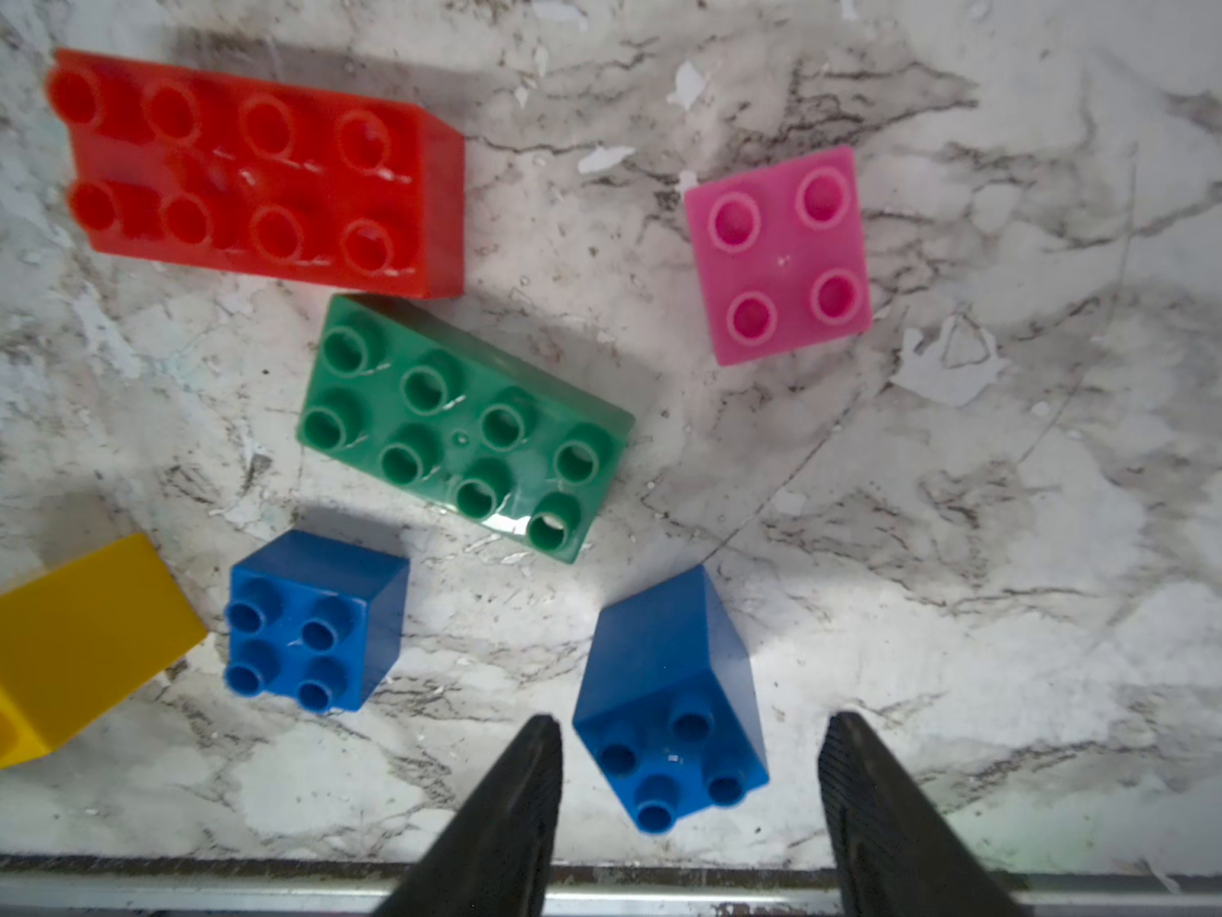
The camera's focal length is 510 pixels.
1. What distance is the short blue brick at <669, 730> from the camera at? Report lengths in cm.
10.0 cm
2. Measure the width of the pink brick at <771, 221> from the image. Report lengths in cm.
3.2 cm
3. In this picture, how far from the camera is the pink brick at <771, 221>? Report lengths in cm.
9.7 cm
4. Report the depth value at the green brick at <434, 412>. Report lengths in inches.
4.1 in
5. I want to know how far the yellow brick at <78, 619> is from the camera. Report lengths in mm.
119 mm
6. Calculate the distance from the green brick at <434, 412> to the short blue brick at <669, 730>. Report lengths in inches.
3.0 in
